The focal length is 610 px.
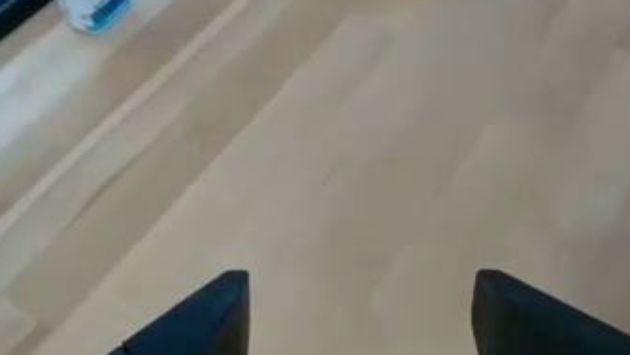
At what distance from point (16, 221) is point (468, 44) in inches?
13.48

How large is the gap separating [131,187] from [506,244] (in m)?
0.241

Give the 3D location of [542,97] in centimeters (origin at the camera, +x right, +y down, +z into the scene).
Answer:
(15.5, -5.4, 42.3)

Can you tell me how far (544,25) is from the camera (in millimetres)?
465

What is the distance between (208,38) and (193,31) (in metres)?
0.018

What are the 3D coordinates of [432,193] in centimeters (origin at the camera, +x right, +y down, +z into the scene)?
(7.3, 1.0, 38.3)

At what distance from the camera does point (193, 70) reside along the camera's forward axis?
18.41 inches

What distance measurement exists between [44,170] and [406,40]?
0.280 m

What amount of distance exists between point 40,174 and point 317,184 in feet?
0.635

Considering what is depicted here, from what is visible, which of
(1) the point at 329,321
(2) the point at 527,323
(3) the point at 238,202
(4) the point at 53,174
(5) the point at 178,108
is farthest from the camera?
(5) the point at 178,108

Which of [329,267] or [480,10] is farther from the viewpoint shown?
[480,10]

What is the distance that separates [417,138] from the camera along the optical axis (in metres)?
0.410

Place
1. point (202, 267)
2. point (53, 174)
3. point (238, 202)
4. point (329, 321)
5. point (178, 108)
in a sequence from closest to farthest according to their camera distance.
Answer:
1. point (329, 321)
2. point (202, 267)
3. point (238, 202)
4. point (53, 174)
5. point (178, 108)

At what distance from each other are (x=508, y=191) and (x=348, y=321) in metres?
0.131

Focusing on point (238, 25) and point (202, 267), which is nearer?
point (202, 267)

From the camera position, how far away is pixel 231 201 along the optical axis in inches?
15.40

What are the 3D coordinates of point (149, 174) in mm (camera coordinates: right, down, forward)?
(-112, -2, 410)

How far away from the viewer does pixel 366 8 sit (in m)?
0.493

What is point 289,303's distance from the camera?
0.345 m

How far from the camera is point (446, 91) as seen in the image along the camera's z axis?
1.419ft

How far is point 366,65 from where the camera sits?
455 millimetres

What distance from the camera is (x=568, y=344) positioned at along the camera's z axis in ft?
0.257
